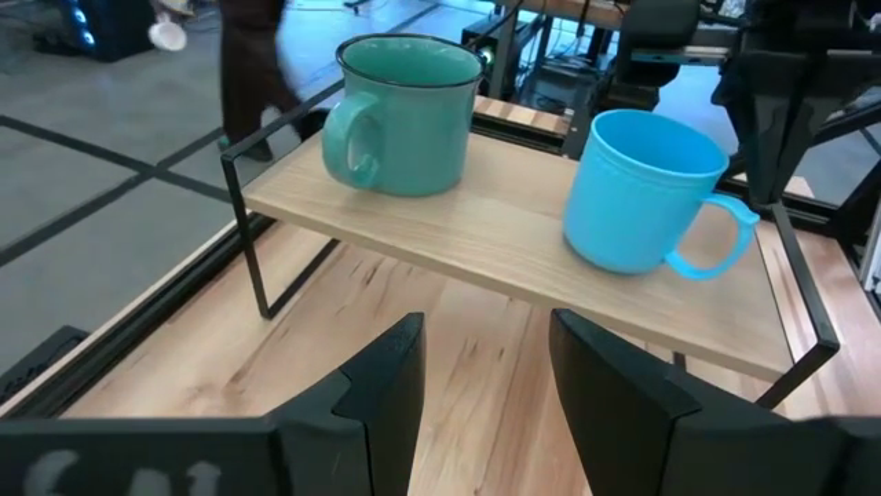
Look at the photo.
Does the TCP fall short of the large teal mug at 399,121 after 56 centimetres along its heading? no
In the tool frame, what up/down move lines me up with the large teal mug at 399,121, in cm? Shift 3.5 centimetres up.
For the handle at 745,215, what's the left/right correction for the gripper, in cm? Roughly 16.8 centimetres to the right.
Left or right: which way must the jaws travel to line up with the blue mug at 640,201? It's right for the blue mug at 640,201.
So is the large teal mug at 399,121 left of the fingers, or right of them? Easy: left.
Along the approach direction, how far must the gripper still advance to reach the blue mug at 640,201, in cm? Estimated 17.5 centimetres.
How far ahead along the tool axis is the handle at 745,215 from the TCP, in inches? Around 6.3 inches to go.
